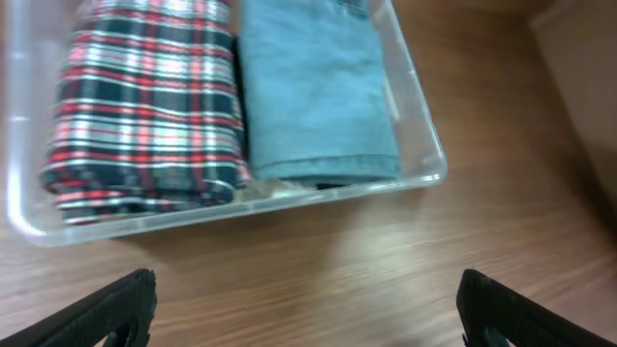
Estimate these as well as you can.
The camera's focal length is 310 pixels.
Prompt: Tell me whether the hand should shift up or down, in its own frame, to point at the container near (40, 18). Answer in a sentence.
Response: In the tool frame, pointing straight at the container near (40, 18) requires the gripper to move up.

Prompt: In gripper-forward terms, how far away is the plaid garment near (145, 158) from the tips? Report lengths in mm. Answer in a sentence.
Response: The approach depth from the fingertips to the plaid garment near (145, 158) is about 149 millimeters.

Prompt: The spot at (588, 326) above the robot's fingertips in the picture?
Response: No.

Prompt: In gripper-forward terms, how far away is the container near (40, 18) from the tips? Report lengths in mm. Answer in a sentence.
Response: The approach depth from the fingertips to the container near (40, 18) is about 228 millimeters.

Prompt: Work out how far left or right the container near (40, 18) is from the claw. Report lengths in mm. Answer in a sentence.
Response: The lateral shift required before the jaws line up with the container near (40, 18) is 232 millimeters left.

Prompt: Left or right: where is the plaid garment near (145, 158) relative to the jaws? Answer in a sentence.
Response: The plaid garment near (145, 158) lies to the gripper's left.

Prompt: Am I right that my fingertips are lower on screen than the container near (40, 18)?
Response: Yes.

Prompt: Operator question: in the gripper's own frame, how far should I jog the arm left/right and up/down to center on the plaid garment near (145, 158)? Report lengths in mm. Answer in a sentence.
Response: To line the gripper up with the plaid garment near (145, 158) in its own frame, it should move 126 millimeters left and 23 millimeters down.

